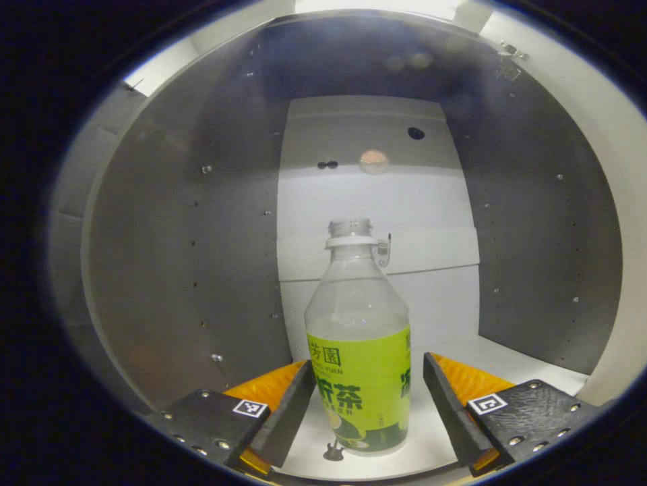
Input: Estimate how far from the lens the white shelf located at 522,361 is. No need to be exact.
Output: 15 centimetres
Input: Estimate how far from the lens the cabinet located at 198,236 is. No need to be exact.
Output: 14 centimetres
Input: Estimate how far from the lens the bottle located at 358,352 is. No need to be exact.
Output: 9 centimetres
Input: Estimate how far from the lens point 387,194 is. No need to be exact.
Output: 35 centimetres
